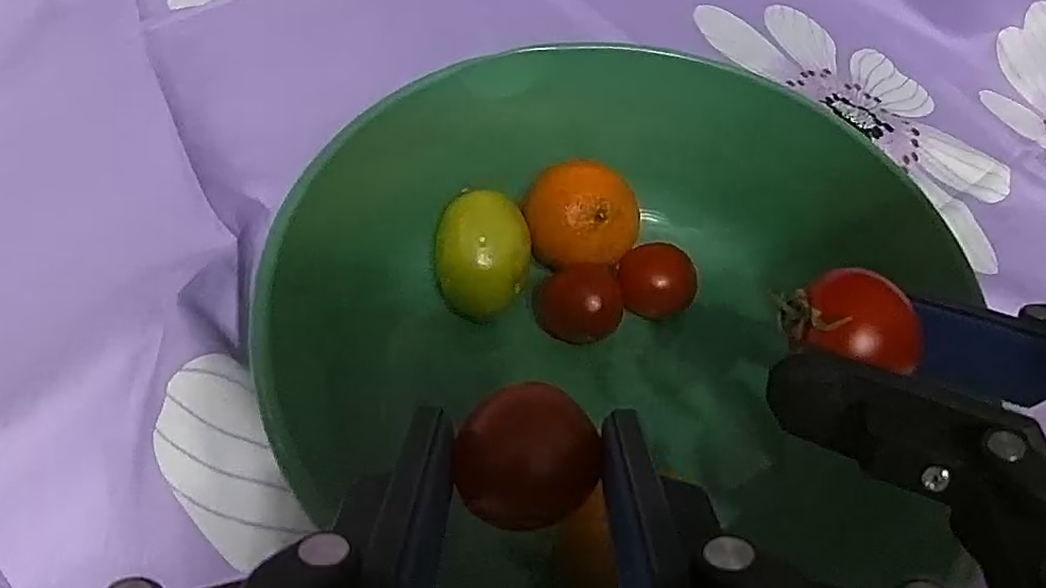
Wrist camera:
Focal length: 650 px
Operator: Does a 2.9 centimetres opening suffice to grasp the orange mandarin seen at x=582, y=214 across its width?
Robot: No.
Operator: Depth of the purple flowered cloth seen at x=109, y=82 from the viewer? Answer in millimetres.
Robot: The camera is separated from the purple flowered cloth seen at x=109, y=82 by 299 millimetres.
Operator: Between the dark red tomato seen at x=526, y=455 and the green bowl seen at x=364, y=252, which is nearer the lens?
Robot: Of the green bowl seen at x=364, y=252 and the dark red tomato seen at x=526, y=455, the one in front from the camera's view is the dark red tomato.
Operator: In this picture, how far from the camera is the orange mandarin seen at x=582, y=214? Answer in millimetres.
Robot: The orange mandarin seen at x=582, y=214 appears at a camera distance of 231 millimetres.
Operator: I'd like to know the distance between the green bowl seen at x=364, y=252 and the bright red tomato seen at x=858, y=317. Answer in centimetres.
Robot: The segment joining the green bowl seen at x=364, y=252 and the bright red tomato seen at x=858, y=317 has a length of 14.8 centimetres.
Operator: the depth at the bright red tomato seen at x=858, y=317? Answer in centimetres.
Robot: The range from the camera to the bright red tomato seen at x=858, y=317 is 11.5 centimetres.
